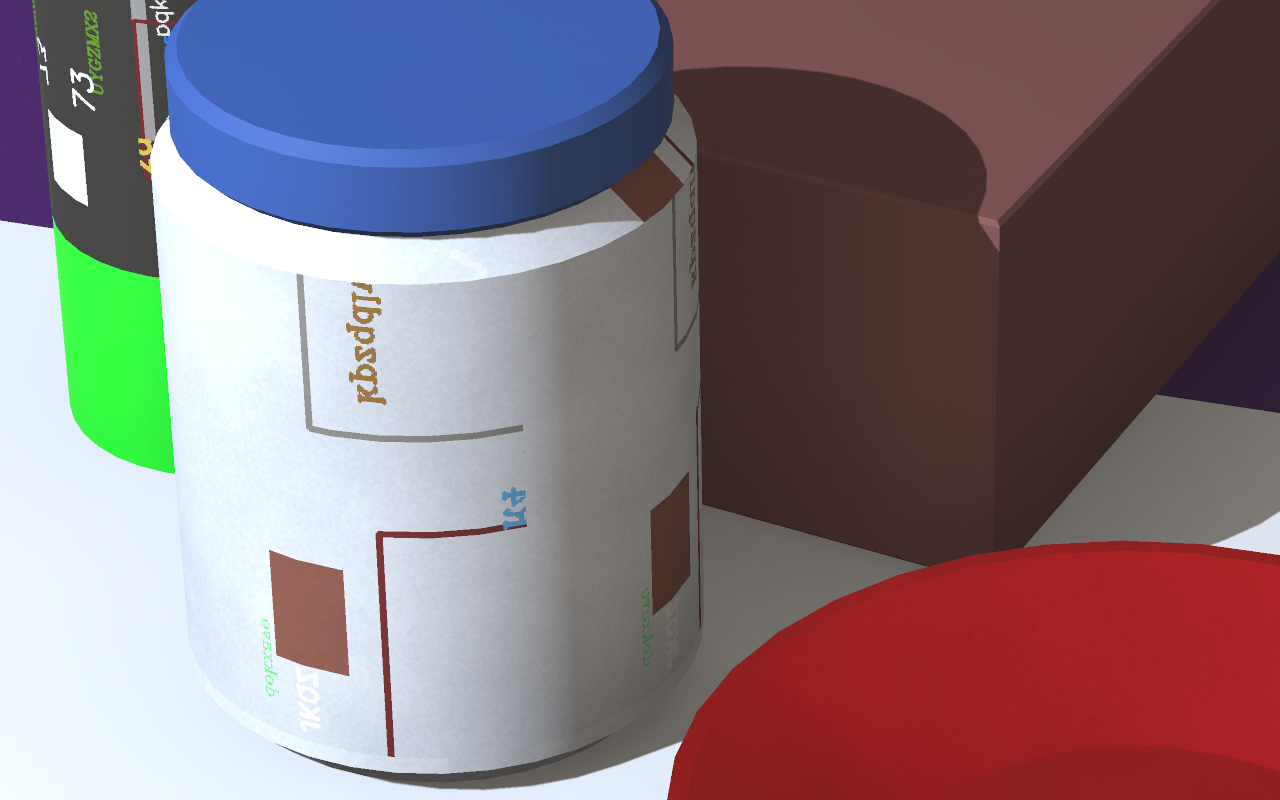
(1) Find the distance between the jar at (433, 373) and the camera.
A) 75.4 cm
B) 52.5 cm
Solution: A)
(2) what depth is pixel (14, 166) at
A) 205.1 cm
B) 97.8 cm
Solution: B)
(3) What's the camera's distance to pixel (446, 784)?
A) 162.5 cm
B) 670.8 cm
C) 330.2 cm
D) 80.0 cm
Solution: D)
